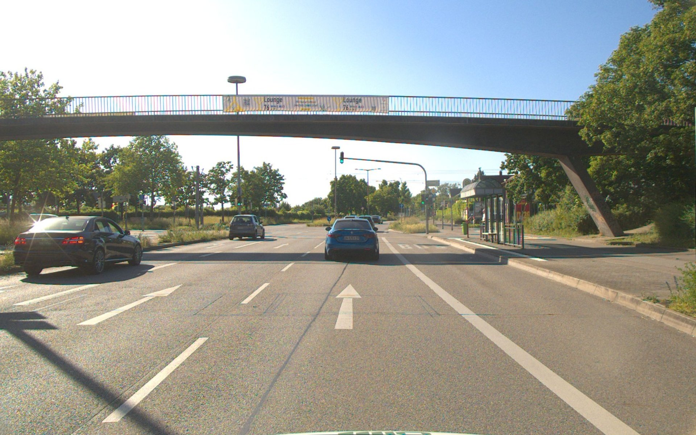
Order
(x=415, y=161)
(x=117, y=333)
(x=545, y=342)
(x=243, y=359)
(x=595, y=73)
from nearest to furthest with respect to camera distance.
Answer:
(x=243, y=359), (x=545, y=342), (x=117, y=333), (x=595, y=73), (x=415, y=161)

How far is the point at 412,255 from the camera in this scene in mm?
22112

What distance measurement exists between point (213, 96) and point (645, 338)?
79.0 ft

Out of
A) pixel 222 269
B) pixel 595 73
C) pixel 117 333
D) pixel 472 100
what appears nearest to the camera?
pixel 117 333

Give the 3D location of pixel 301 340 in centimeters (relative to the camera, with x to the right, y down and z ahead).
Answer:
(-66, 153, 743)

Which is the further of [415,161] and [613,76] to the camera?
[415,161]

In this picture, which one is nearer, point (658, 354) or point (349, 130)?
point (658, 354)

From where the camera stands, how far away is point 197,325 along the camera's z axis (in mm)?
8423

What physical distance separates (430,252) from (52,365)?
18.1 meters

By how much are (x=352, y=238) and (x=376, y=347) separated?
12.0m

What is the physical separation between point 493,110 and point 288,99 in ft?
37.4

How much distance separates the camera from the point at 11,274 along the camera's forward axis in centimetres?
1559

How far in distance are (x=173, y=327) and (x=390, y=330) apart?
123 inches

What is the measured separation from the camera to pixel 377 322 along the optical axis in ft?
28.2

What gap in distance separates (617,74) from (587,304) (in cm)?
1656

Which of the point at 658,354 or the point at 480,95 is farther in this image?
the point at 480,95

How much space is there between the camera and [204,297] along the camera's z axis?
11.3 meters

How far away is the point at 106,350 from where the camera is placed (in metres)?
6.97

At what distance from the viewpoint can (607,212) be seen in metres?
29.2

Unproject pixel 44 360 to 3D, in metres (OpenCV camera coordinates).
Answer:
(-3.47, 1.57, 6.56)

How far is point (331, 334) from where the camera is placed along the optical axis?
25.5ft

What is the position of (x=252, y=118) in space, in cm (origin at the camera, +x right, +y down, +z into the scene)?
(-484, -434, 2803)

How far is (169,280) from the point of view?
14.4 meters
